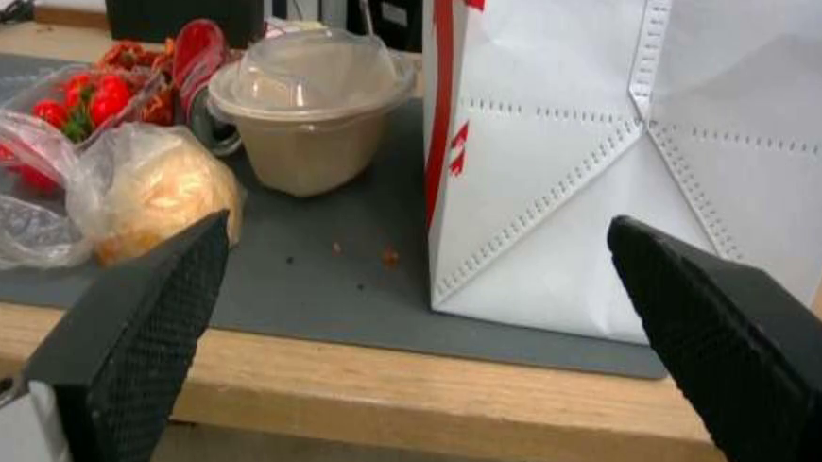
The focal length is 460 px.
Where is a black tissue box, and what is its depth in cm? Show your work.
Position in the image: (183, 6)
Edges: (104, 5), (263, 17)
Size in the image = √((263 - 104)² + (17 - 5)²) = 159 px
Physical size ≈ 24.0 cm
Depth = focal length · physical size / size in the image = 460 · 24.0 / 159 = 69.4 cm
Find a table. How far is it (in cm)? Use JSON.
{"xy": [453, 412], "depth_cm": 22.7}
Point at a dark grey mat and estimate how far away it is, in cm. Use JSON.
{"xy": [331, 290], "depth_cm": 28.8}
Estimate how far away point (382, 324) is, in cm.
26.7
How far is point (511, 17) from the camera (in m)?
0.22
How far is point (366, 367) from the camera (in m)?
0.24
